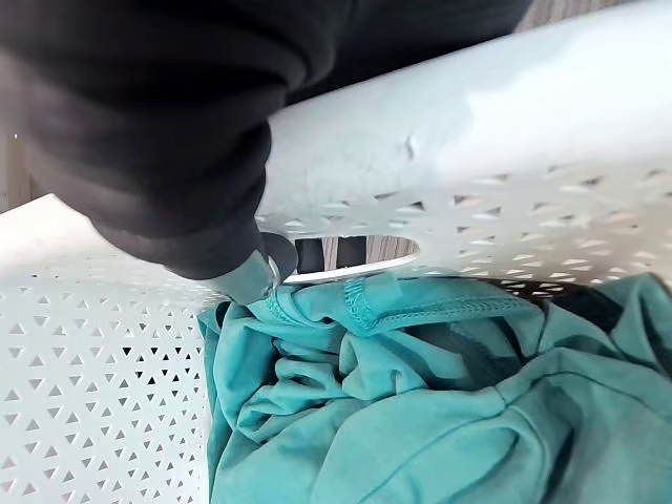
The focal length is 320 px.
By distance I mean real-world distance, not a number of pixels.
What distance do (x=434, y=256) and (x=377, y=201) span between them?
5.3 centimetres

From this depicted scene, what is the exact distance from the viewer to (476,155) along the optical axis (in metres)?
0.06

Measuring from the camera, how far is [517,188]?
0.231 ft

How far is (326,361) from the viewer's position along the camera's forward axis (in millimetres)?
172

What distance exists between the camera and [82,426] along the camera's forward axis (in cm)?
16.9

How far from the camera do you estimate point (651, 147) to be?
0.06 metres

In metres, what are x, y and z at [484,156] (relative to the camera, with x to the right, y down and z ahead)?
(0.030, -0.021, 0.061)

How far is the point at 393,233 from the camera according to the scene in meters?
0.10

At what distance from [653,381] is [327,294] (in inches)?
4.94

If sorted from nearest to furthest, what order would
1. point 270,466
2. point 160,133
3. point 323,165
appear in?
point 160,133 < point 323,165 < point 270,466

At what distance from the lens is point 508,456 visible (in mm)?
112

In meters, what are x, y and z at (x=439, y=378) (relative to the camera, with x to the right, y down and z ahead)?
(0.049, 0.050, 0.138)

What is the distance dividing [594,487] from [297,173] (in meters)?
0.14

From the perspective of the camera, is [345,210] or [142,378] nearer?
[345,210]

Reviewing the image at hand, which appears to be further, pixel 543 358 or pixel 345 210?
pixel 543 358

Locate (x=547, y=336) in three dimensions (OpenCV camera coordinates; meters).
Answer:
(0.096, 0.031, 0.138)

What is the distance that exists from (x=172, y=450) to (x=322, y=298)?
0.531 ft

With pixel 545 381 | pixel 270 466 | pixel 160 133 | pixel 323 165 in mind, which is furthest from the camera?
pixel 270 466

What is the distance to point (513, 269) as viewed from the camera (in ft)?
0.44

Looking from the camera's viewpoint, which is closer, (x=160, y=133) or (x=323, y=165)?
(x=160, y=133)

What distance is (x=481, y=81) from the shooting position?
55 millimetres

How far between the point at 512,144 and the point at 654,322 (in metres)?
0.13

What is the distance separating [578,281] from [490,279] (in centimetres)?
4.2
